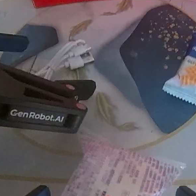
[request] In terms of distance from the camera, by what margin does point (66, 55) exceed point (175, 124)? I need it in cm. Leave out the unit.
[reply] 4.0
[request] Check whether point (31, 60) lies at a greater depth than point (182, 71). Reply YES or NO.
[reply] YES
[request] If I drew a straight line from point (66, 55) to point (31, 60), how long would it be? I need it in cm. Leave out the unit.
[reply] 5.3
